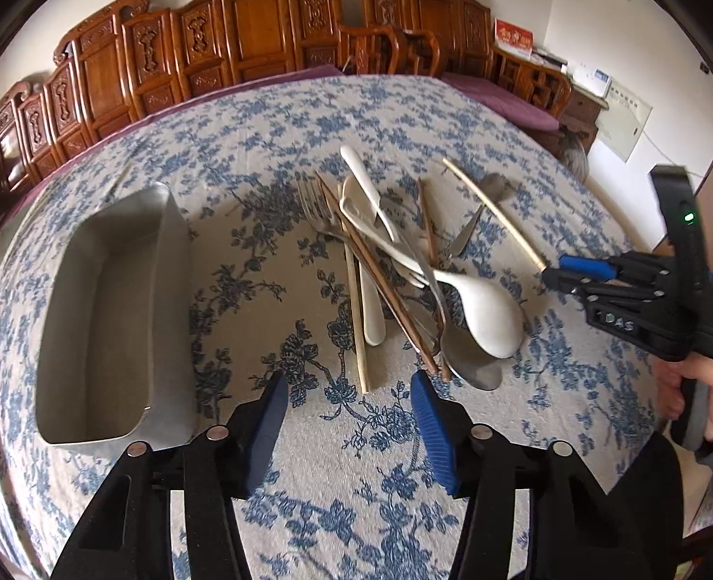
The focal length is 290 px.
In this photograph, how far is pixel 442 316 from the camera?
7.54 inches

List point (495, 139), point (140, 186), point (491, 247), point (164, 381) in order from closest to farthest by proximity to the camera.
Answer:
point (164, 381)
point (491, 247)
point (140, 186)
point (495, 139)

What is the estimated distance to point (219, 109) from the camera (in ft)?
1.409

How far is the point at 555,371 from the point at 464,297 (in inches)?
3.82

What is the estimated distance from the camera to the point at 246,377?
0.166 m

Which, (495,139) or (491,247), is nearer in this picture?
(491,247)

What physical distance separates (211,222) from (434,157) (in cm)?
26.4

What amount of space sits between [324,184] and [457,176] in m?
0.151

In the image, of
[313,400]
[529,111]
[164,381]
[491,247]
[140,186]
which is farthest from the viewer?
[529,111]

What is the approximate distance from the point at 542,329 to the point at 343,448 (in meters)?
0.172

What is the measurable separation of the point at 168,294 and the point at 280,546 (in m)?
0.167

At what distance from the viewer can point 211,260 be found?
217mm

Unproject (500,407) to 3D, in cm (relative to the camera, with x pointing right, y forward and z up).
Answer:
(9.4, 15.9, -7.5)

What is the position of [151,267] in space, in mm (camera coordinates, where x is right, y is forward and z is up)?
(-183, 210, 23)

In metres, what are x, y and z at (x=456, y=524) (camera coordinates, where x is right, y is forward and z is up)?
(0.059, 0.118, -0.134)

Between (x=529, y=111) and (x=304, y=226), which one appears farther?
(x=529, y=111)

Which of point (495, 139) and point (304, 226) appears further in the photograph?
point (495, 139)

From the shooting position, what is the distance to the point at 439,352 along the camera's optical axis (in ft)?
0.589

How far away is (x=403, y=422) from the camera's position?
0.155 metres

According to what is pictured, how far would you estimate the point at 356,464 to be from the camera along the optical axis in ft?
0.460

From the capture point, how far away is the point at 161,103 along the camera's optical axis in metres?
0.806

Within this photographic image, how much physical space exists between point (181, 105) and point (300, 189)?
102.2 centimetres

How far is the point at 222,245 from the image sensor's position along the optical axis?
8.94 inches
